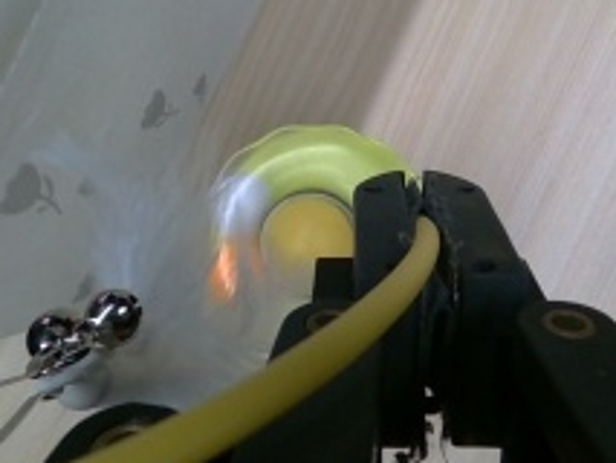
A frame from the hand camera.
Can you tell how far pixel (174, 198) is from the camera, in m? 0.350m
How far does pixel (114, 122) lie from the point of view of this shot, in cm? 25.3cm
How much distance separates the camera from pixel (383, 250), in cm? 9.5cm
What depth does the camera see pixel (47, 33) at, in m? 0.185m
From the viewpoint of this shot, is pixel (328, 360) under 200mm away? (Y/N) Y
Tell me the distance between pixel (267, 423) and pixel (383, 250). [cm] 3.9cm
